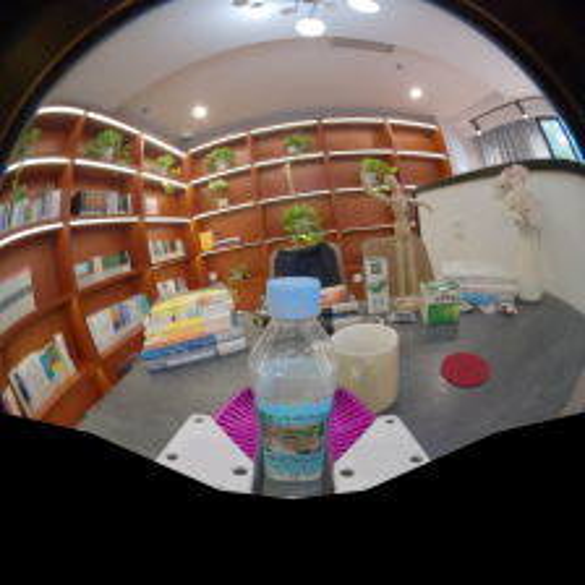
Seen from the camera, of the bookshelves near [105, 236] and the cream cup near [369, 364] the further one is the bookshelves.
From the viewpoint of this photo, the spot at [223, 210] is 2.4 m away.
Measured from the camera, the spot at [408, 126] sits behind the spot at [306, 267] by 0.9 m.
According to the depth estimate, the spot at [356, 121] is 2.0 m from the camera.
